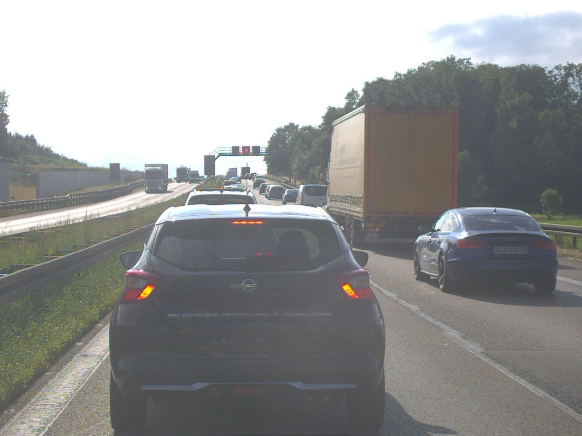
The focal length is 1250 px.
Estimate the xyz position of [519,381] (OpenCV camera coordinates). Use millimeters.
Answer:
(1896, 1348, 10349)

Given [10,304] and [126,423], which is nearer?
[126,423]

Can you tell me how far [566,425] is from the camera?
8.42 meters

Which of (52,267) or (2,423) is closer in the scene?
(2,423)

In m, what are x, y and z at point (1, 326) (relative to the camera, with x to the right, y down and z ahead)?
(-2.74, 1.02, 11.80)

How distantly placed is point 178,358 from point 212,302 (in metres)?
0.39

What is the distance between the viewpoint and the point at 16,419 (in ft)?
28.2

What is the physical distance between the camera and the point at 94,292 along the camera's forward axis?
49.9 feet

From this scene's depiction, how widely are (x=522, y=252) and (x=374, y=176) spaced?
14.7m

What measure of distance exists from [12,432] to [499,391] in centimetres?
392

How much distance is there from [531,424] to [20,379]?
12.5 ft

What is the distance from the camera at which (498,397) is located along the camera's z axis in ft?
31.3

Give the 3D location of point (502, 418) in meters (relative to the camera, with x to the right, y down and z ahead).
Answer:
(1.46, 1.37, 8.62)

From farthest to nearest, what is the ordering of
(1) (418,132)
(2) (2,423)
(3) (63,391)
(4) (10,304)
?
(1) (418,132) > (4) (10,304) > (3) (63,391) > (2) (2,423)

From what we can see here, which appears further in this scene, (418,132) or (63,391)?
(418,132)

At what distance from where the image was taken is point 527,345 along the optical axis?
1304 centimetres

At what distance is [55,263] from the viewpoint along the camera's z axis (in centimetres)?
1564

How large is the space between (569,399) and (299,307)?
3.11 m

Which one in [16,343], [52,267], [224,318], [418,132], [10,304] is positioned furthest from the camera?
[418,132]

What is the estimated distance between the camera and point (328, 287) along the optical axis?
24.9 feet

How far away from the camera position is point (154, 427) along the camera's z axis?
792cm

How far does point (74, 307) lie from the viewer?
562 inches

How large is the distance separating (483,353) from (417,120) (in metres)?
21.7
